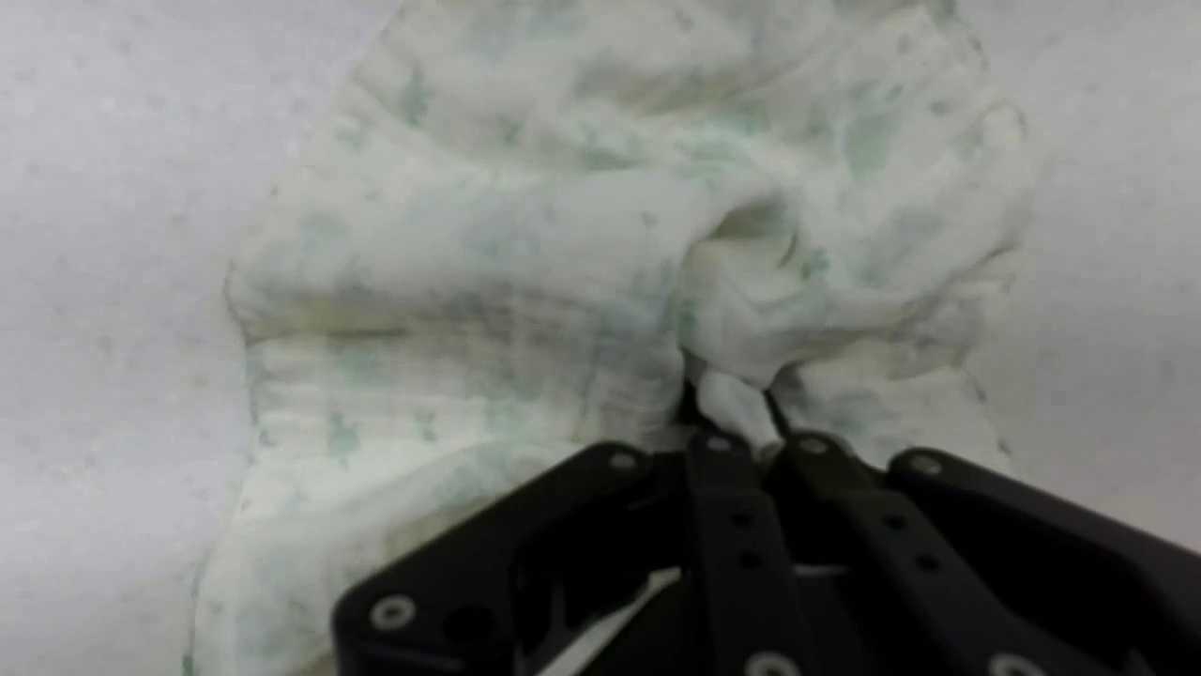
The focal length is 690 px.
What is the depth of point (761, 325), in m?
0.141
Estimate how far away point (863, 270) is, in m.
0.144
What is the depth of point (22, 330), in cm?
16.1
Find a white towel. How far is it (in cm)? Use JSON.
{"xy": [470, 264], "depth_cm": 14.1}
